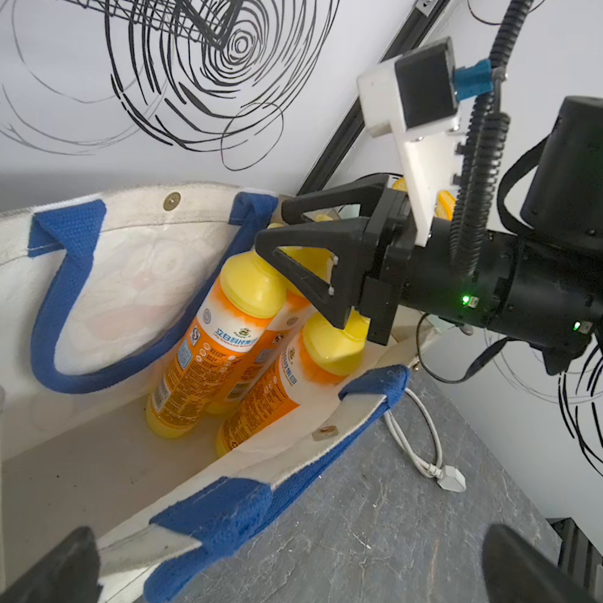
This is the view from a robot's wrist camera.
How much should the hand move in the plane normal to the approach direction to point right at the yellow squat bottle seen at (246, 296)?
left by 3.0 cm and down by 3.7 cm
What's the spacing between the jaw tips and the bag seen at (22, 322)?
21.6 cm
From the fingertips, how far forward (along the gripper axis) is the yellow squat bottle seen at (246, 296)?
20.1 cm
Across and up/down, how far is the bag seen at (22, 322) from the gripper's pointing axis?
left by 15.5 cm and down by 2.7 cm
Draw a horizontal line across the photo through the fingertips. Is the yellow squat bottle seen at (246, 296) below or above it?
above
